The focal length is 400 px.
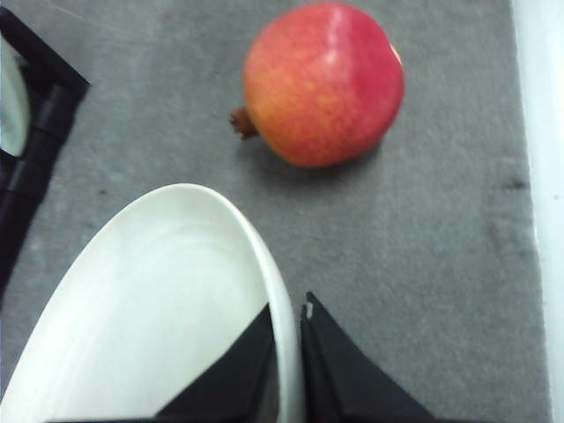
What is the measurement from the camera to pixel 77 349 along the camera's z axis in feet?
0.68

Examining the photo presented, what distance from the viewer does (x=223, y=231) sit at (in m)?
0.16

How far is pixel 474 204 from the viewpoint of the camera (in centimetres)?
18.5

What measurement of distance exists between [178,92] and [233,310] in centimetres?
18.0

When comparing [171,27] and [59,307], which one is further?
[171,27]

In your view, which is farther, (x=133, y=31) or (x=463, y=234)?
(x=133, y=31)

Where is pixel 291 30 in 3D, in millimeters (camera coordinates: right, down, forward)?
(-1, -75, 166)

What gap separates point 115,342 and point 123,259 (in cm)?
4.1

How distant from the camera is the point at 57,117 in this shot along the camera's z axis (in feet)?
0.98

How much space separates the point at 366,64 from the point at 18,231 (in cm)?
25.9

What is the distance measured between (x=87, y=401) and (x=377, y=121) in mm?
192

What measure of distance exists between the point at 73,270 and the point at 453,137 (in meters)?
0.20

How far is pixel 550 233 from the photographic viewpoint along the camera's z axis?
0.558ft

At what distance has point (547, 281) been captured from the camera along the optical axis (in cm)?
16.4

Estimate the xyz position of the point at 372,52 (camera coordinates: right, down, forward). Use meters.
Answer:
(0.033, -0.067, 0.169)

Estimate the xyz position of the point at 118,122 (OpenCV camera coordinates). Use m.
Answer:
(-0.126, -0.063, 0.290)

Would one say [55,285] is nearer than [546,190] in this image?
No

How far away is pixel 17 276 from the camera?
27.6 cm

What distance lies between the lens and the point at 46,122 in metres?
0.29

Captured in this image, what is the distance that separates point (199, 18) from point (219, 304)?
22.7 centimetres

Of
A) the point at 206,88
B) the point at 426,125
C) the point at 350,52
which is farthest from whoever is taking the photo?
the point at 206,88

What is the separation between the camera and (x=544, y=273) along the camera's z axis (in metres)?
0.17

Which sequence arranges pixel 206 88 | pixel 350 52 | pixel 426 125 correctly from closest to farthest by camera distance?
pixel 350 52 → pixel 426 125 → pixel 206 88
